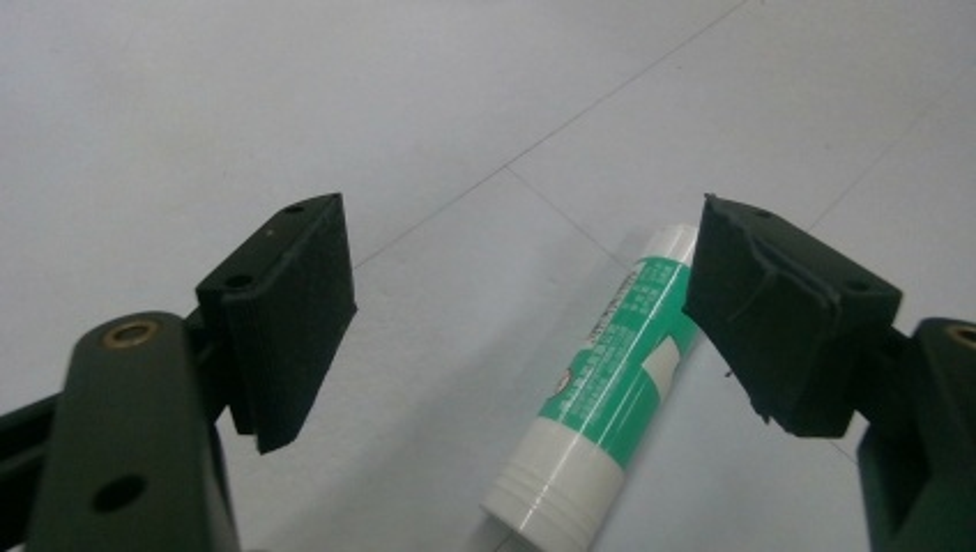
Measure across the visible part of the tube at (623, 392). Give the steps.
True span: about 2.3 cm
Edges: (573, 360), (655, 412)
Span in pixels = sqrt((655 - 573)^2 + (412 - 360)^2) = 97 px
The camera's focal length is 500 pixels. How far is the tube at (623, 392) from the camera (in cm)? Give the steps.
Distance = focal length * true span / span in pixels = 500 * 2.3 / 97 = 11.9 cm
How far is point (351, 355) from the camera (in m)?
0.149
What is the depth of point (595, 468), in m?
0.112
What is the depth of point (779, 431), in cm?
13.7
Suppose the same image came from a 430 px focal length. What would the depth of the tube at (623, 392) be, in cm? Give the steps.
Distance = focal length * true span / span in pixels = 430 * 2.3 / 97 = 10.2 cm
